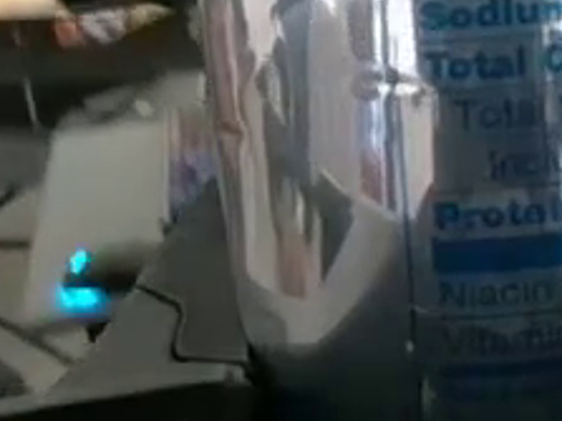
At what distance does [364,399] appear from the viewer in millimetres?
70

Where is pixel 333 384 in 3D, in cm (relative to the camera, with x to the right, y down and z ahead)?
(0.5, 1.5, 7.2)

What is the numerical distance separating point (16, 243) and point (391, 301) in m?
3.164

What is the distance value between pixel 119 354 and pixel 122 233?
3.002 ft

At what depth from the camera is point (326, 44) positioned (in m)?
0.066

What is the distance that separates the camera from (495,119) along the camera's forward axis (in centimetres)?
6.3

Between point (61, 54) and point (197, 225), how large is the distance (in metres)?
3.043

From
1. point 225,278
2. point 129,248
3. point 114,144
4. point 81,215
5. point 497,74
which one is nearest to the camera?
point 497,74

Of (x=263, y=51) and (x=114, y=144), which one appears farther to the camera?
(x=114, y=144)

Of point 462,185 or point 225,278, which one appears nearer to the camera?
point 462,185

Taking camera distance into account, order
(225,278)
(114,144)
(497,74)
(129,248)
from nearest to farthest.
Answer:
(497,74) < (225,278) < (129,248) < (114,144)

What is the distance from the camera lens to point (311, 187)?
7.0cm

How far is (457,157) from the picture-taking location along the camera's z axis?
64 millimetres

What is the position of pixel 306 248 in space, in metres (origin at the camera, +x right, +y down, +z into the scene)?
(0.002, 0.003, 0.071)

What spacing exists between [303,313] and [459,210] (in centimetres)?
1.7

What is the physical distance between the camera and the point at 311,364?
7.2cm

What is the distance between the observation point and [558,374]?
0.066 metres

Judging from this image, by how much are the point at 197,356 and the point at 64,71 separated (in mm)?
3073

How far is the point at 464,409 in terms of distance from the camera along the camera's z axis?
6.8 centimetres

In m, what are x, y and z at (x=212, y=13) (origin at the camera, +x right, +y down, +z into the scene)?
(-0.006, -0.018, 0.076)

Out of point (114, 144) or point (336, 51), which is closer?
point (336, 51)

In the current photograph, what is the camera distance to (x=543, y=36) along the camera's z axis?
62 millimetres
